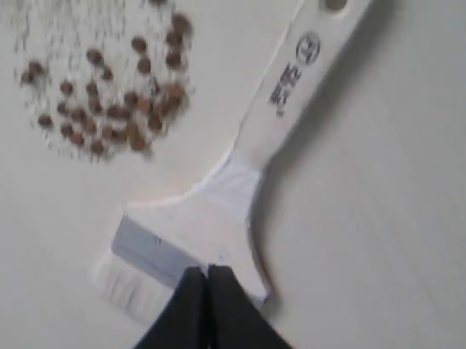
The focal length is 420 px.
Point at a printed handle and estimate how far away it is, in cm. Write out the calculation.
Location: (318, 33)
Edges: (272, 59), (317, 87)
Apparent size = √((317 − 272)² + (87 − 59)²) = 53 px
Actual size ≈ 2.3 cm
Depth = focal length × actual size / apparent size = 420 × 2.3 / 53 = 18.2 cm
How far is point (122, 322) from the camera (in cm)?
29.4
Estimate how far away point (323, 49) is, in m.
0.176
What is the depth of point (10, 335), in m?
0.338
